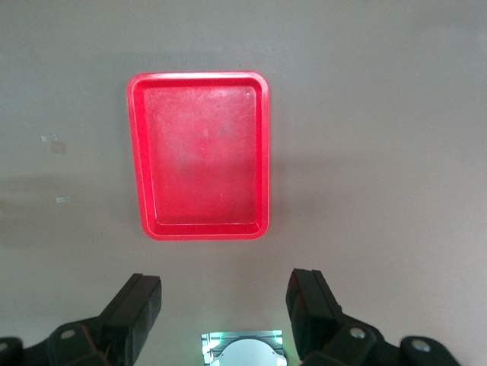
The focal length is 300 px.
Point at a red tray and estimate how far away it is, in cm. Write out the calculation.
Position in the image: (200, 123)
Edge pixels: (197, 72), (200, 239)
Span in pixels = √((200 - 197)² + (239 - 72)²) = 167 px
True span ≈ 32.9 cm
Depth = focal length × true span / span in pixels = 300 × 32.9 / 167 = 59.1 cm
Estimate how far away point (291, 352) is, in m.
0.728
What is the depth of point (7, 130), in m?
0.591
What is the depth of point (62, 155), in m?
0.603
